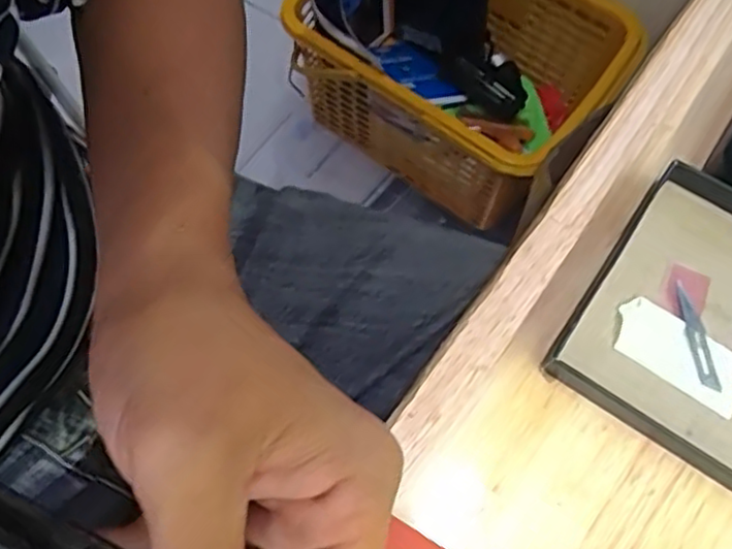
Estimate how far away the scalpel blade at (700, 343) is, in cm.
25.4
